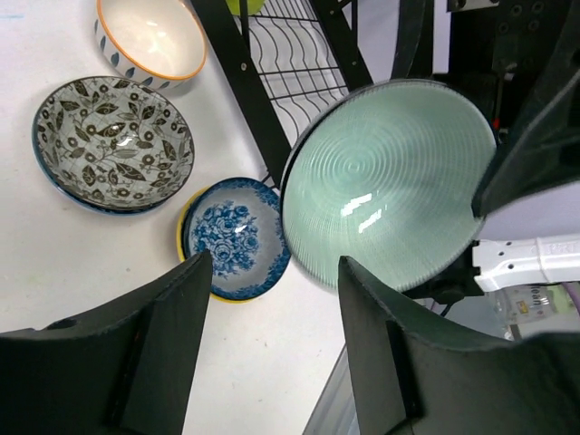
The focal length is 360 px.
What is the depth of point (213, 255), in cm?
37.4
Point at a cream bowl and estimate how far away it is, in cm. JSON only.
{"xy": [151, 40], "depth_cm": 40.9}
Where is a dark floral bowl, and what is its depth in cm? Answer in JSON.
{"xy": [113, 144], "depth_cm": 32.6}
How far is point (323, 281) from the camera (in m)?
0.193
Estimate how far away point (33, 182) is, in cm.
29.7
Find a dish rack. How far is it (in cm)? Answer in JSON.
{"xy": [291, 59], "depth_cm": 55.1}
